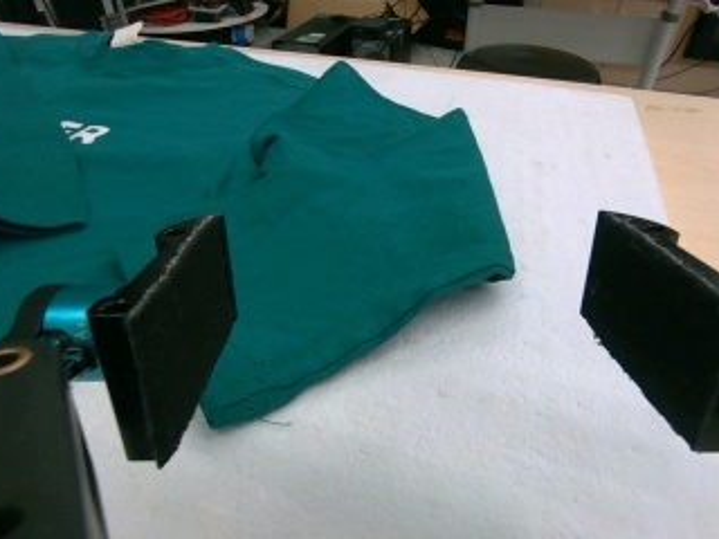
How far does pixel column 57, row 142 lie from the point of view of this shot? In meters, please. 0.279m.
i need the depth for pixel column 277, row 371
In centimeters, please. 15.5cm.
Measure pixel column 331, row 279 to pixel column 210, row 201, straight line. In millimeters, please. 80mm.
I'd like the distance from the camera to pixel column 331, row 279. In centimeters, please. 19.0cm.
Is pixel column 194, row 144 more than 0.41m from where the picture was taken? Nope.
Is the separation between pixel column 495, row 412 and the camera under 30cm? Yep.
